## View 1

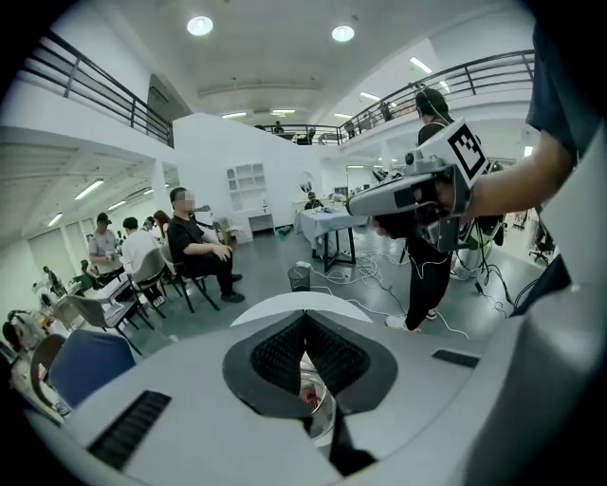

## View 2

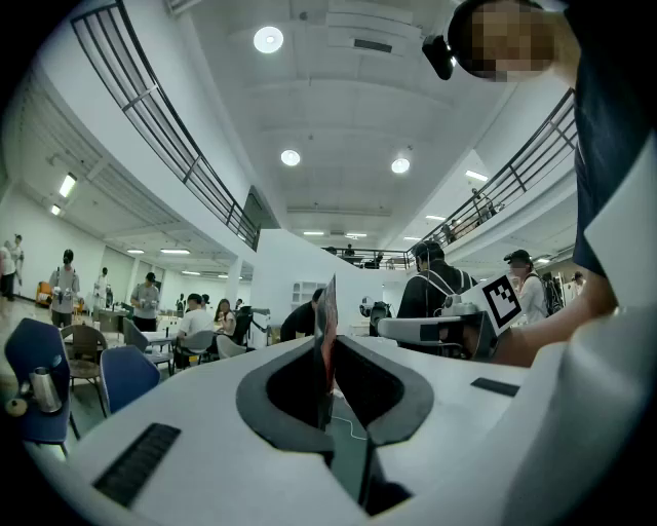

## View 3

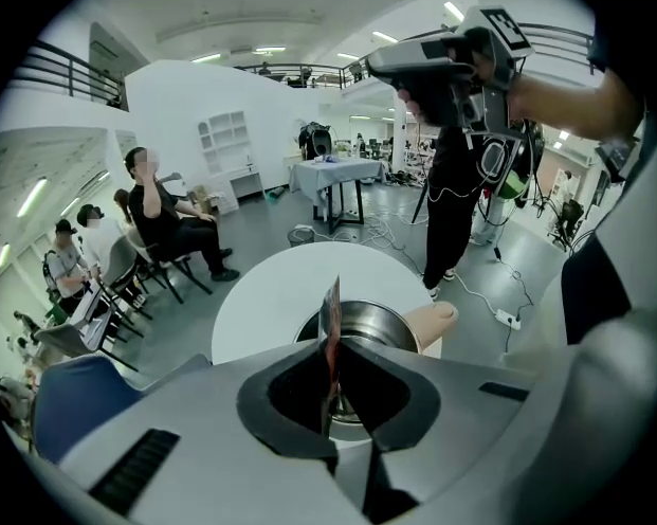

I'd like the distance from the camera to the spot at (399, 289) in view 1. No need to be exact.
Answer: roughly 1.4 m
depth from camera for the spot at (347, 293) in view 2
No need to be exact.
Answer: roughly 5.1 m
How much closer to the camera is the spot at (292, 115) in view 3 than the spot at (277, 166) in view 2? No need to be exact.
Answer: 2.4 m
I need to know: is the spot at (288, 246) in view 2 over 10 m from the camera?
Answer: nope
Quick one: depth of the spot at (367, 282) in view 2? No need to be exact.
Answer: roughly 5.3 m
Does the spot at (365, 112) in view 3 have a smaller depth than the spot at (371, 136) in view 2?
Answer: nope
